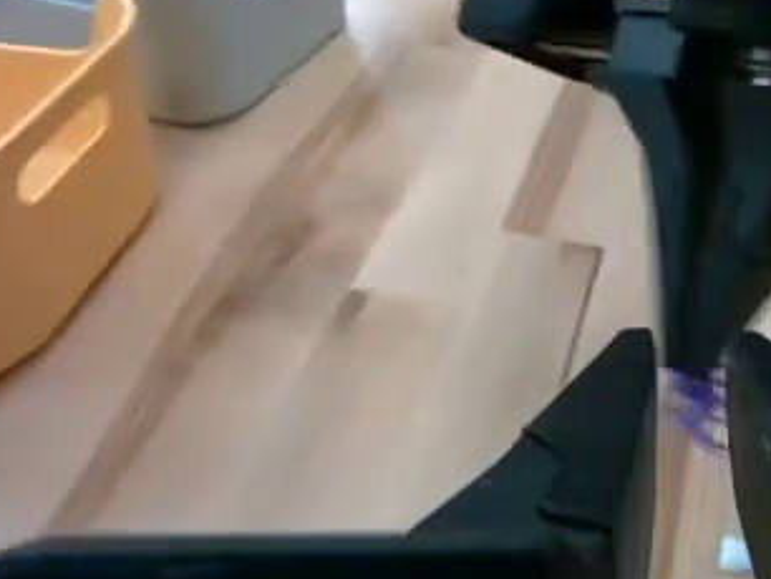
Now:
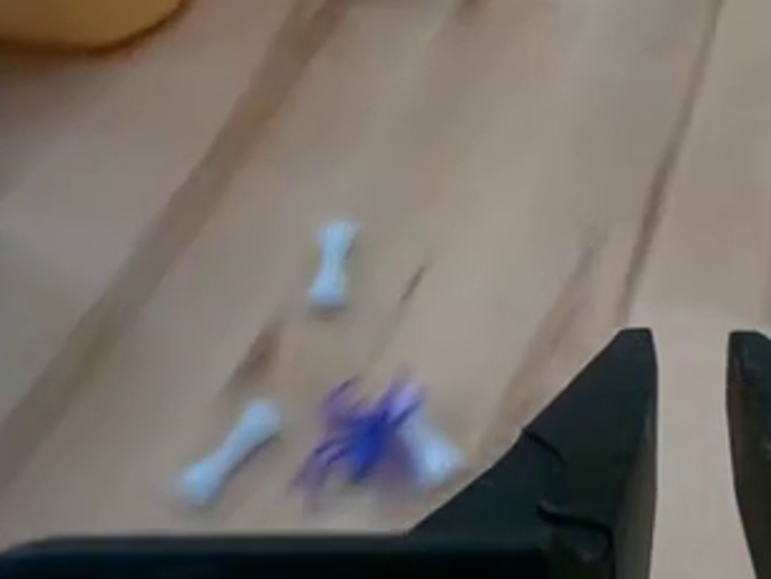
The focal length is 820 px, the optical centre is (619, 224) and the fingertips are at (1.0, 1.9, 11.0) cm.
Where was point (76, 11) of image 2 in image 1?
out of view
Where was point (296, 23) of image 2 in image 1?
[172, 344]
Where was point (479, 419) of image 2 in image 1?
out of view
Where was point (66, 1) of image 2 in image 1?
out of view
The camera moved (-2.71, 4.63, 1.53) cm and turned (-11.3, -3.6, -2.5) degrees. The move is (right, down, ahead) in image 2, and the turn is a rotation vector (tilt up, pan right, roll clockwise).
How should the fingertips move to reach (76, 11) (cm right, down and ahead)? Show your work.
Match in image 1: out of view, so can't triangulate
Depth by eye: about 23.8 cm
Right of the camera: about -16.0 cm
Down from the camera: about -6.3 cm
Offset = (right, down, depth) - fingertips = (-16.0, -6.3, 23.8) - (1.0, 1.9, 11.0) = (-17.0, -8.2, 12.8) cm
Between the fingers? no
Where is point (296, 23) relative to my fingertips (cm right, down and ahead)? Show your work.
Match in image 1: (172, 344)
Lens distortion: small
Corrected for the turn = (172, 344) rotated by (11.3, 3.6, 2.5) degrees = (238, 162)
Disparity in y = 162 - 23 = 139 px
Pixels from centre = 162 - 224 = -62 px
Depth = (focal length * move down - pixels from centre * move ahead) / disparity = (820 * 4.63 - (-62) * 1.53) / 139 = (3796.6 - (-94.86)) / 139 = 3891.46 / 139 = 28.0 cm
Right of the camera = (x - centre x) * depth / focal length = (296 - 619) * 28.0 / 820 = -11.0 cm
Down from the camera = (y - centre y) * depth / focal length = (23 - 224) * 28.0 / 820 = -6.9 cm
Offset = (right, down, depth) - fingertips = (-11.0, -6.9, 28.0) - (1.0, 1.9, 11.0) = (-12.0, -8.8, 17.0) cm
Between the fingers? no
